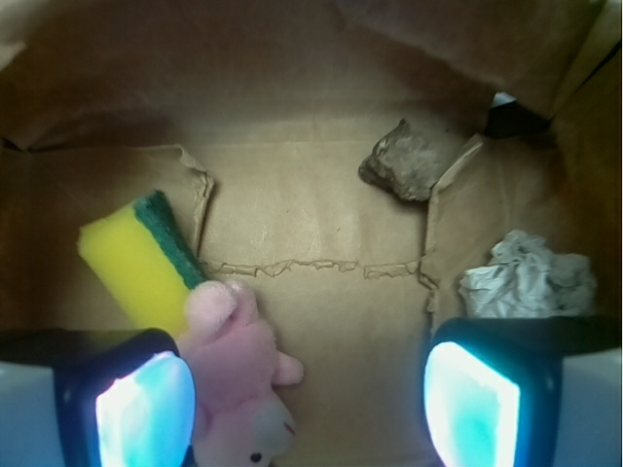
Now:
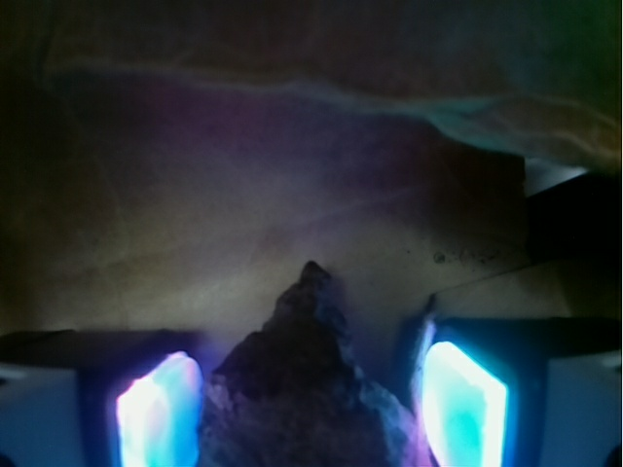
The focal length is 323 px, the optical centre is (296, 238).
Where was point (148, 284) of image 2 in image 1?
[329, 110]
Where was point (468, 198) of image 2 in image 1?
[466, 104]
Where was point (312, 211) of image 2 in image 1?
[400, 95]
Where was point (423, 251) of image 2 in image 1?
[442, 121]
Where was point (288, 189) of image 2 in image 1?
[393, 83]
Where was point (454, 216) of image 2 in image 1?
[458, 110]
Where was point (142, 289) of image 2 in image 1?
[326, 111]
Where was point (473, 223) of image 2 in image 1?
[466, 115]
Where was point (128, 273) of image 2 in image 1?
[322, 104]
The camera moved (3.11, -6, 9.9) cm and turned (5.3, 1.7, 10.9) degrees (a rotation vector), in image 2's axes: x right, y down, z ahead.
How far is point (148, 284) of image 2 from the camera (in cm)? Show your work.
Same point in image 1: (329, 110)
Lens distortion: small
Without the rotation = (329, 110) rotated by (-5.3, -1.7, -10.9) degrees = (297, 141)
Parallax in x = 297 - 148 = 149 px
Pixels from centre = 297 - 296 = 1 px
Depth = (focal length * move right - pixels from centre * move ahead) / parallax = (323 * 3.11 - 1 * 9.9) / 149 = (1004.53 - 9.9) / 149 = 994.63 / 149 = 6.7 cm
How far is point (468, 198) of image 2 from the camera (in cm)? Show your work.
Same point in image 1: (466, 104)
Lens distortion: too large to triangulate
Depth ~ 7.0 cm
